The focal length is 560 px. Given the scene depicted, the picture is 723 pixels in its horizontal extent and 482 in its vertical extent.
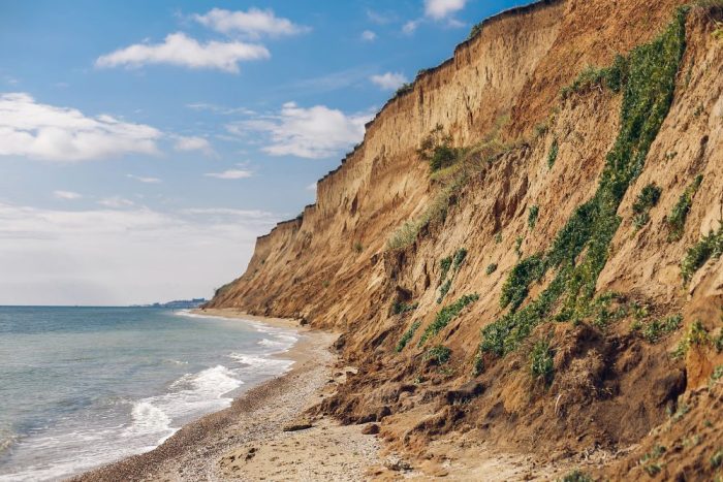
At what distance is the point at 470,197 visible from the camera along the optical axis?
2281 centimetres

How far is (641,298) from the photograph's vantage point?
995cm

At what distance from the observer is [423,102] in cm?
5203

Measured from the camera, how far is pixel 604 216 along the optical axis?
42.7ft

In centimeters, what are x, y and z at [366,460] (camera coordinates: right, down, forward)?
(8, 397, 1017)

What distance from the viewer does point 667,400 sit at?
810 cm

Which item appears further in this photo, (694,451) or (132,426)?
(132,426)

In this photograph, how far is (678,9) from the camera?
1286cm

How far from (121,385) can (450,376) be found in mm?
15227

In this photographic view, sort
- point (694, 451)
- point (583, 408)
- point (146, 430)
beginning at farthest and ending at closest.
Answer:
point (146, 430) > point (583, 408) > point (694, 451)

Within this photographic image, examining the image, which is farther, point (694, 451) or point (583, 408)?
point (583, 408)

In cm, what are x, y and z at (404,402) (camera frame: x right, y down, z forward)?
(99, 374, 1308)

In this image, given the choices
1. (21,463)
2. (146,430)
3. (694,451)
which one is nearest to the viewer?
(694,451)

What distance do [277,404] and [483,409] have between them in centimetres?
876

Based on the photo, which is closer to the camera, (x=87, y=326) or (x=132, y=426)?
(x=132, y=426)

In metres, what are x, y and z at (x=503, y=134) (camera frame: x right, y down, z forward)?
(6.31, -4.73, 25.05)

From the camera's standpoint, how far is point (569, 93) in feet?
56.6

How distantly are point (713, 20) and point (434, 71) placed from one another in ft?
132

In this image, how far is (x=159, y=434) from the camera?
15.0 metres

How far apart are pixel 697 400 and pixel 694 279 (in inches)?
116

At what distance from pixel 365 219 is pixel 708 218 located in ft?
156

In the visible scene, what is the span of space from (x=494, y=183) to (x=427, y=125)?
31489 millimetres

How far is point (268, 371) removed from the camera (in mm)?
25641
